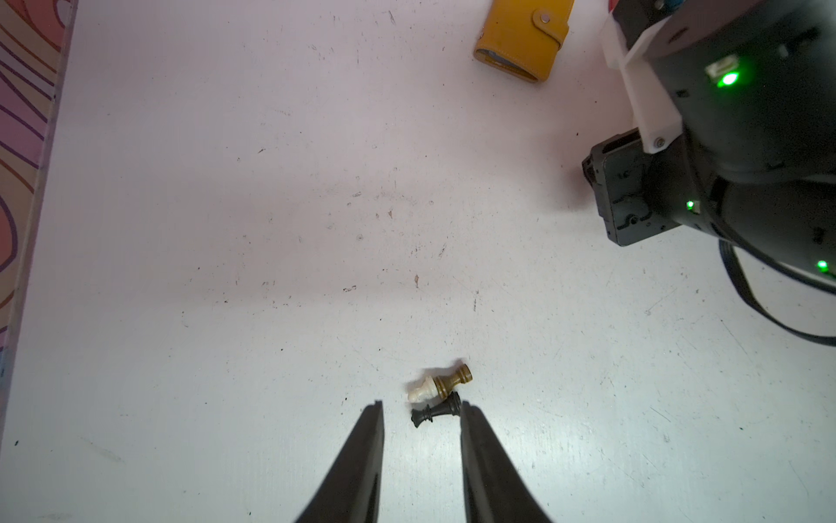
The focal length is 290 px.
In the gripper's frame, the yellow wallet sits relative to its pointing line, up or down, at 0.148 meters up.
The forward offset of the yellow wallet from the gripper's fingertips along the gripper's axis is 0.295 meters.
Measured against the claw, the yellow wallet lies right.
